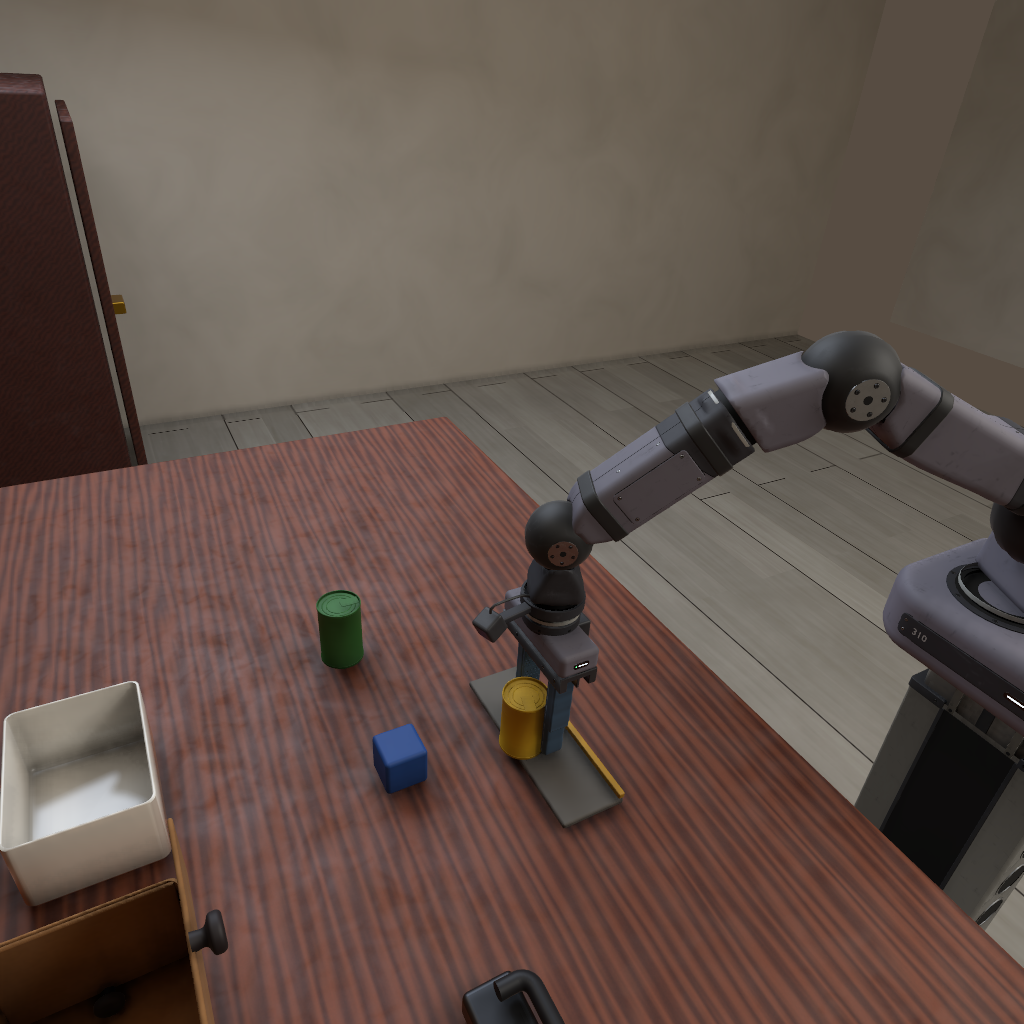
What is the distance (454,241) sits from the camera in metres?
3.588

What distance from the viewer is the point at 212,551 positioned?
3.988ft

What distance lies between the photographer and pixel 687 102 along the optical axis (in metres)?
3.819

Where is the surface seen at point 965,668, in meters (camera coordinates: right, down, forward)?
(0.480, 0.166, 0.790)

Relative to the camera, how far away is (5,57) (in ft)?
8.257

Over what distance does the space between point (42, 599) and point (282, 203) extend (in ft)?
8.265

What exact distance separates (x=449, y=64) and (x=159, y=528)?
275.7cm

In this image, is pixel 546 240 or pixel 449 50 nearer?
pixel 449 50

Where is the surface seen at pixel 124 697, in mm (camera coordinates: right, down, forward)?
(-440, 211, 847)

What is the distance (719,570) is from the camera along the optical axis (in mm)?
2622

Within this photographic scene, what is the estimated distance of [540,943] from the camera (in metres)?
0.709

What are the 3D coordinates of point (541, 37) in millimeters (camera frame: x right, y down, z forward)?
(131, -2111, 3318)

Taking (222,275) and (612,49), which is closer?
(222,275)

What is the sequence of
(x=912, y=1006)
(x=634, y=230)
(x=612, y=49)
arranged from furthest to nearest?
(x=634, y=230)
(x=612, y=49)
(x=912, y=1006)

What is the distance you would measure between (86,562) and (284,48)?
254.2 centimetres

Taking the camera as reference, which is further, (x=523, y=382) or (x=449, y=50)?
(x=523, y=382)

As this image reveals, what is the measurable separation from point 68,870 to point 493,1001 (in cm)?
41.6

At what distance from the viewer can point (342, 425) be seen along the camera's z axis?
3.437 metres

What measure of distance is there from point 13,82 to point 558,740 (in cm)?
239.7

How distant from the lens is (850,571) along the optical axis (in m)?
2.666

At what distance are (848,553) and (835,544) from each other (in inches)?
2.50

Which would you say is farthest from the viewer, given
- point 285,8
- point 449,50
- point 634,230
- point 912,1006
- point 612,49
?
point 634,230

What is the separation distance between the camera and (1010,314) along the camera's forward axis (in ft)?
15.567
